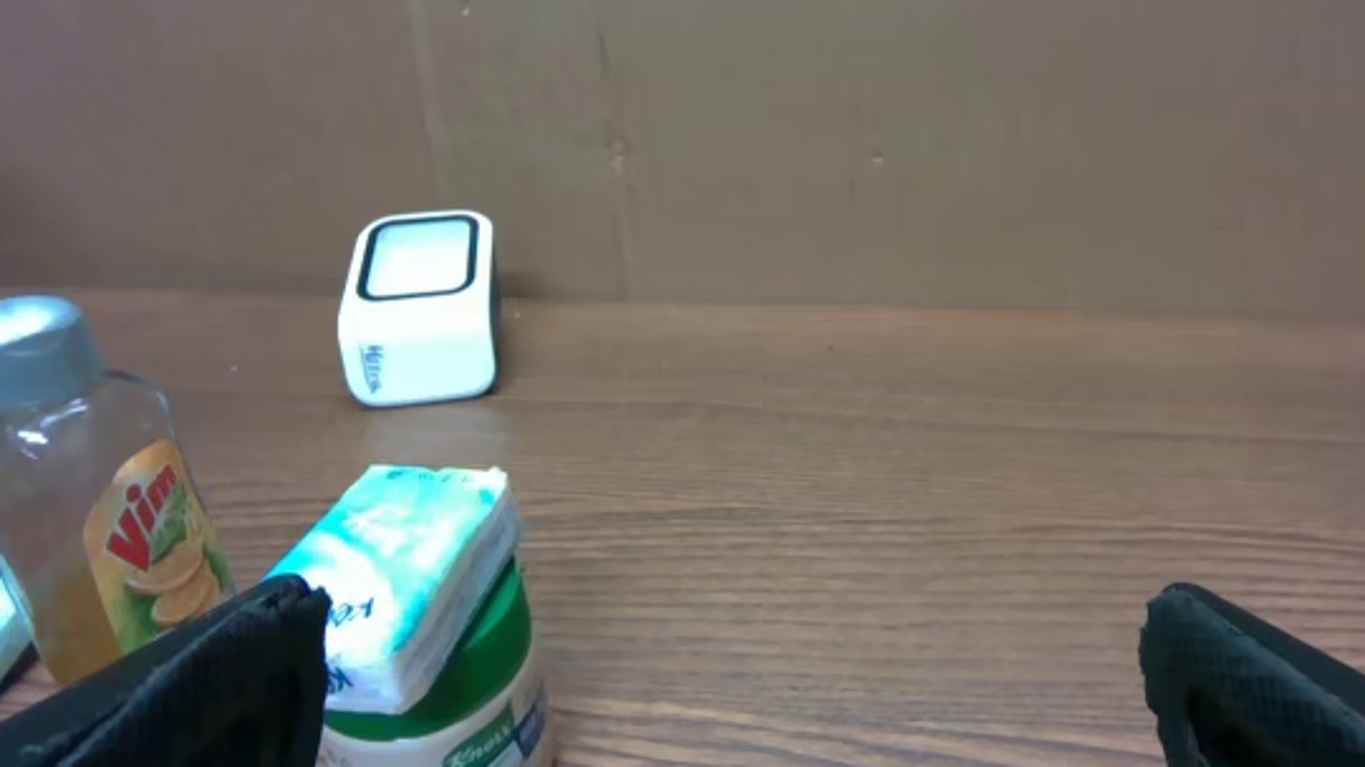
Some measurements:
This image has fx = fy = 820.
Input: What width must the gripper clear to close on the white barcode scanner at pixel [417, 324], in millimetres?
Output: 93 millimetres
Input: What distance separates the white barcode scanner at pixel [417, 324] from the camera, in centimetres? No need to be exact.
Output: 49 centimetres
